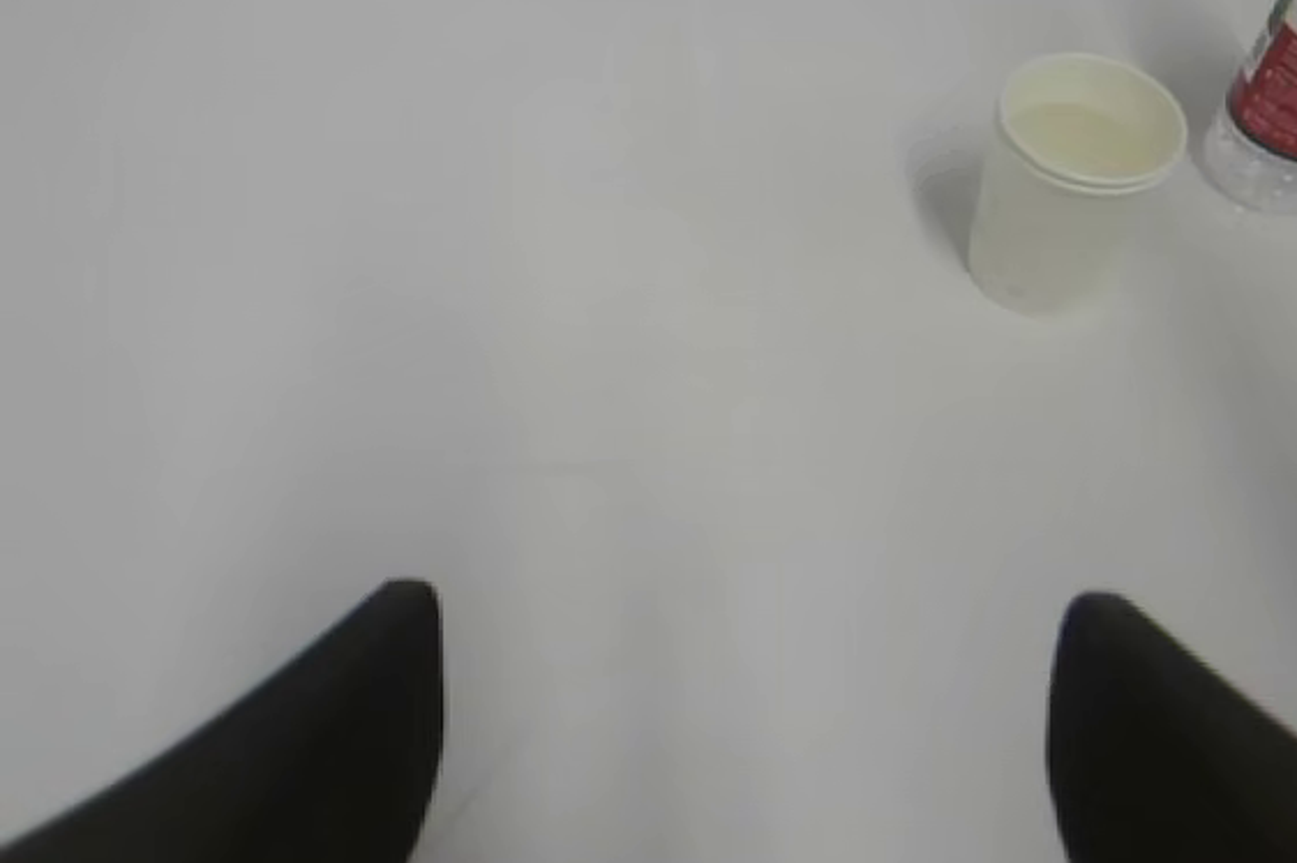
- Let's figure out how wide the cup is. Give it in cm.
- 5.7 cm
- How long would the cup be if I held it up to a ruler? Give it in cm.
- 10.2 cm
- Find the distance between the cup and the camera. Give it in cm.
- 41.4 cm
